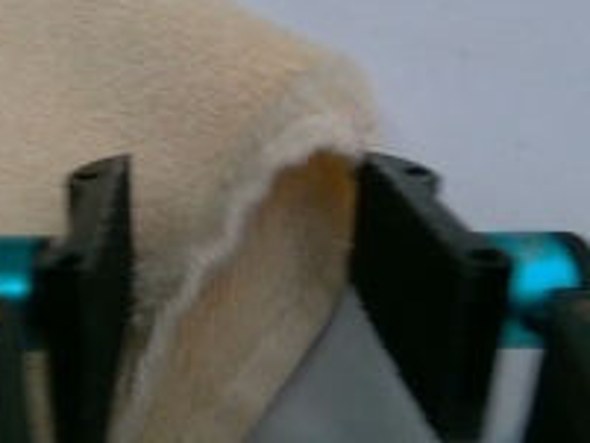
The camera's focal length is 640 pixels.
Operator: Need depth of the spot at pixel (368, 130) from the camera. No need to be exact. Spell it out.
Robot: eleven centimetres
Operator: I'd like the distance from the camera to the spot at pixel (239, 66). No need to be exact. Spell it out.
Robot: eleven centimetres
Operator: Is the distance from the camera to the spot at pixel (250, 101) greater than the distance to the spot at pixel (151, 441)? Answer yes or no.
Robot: yes
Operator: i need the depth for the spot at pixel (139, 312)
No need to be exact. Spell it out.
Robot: nine centimetres
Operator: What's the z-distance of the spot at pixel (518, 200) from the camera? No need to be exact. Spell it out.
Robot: twelve centimetres
